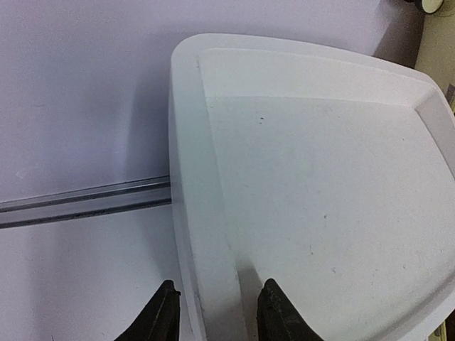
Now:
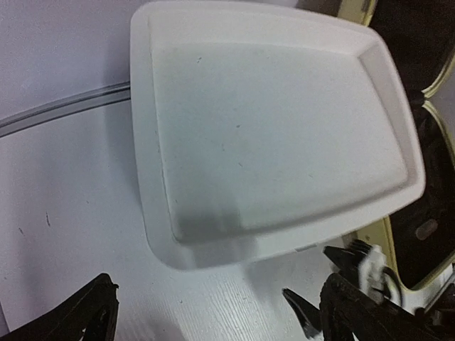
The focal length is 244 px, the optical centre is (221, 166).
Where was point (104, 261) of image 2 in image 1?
out of view
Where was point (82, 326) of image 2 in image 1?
on the gripper
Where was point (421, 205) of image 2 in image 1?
out of view
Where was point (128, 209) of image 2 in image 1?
out of view
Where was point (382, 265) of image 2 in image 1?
moved
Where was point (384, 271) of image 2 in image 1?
moved
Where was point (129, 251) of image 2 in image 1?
out of view
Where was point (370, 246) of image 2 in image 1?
moved
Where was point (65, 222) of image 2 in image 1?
out of view
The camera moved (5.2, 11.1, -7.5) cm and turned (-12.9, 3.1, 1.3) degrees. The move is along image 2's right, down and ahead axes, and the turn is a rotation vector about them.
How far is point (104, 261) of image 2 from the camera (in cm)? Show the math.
Same point in image 1: out of view, so can't triangulate
Estimated depth ≈ 33.3 cm
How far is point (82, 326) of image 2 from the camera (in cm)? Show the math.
Same point in image 1: it moves with the camera, so can't triangulate
Estimated depth ≈ 6.4 cm
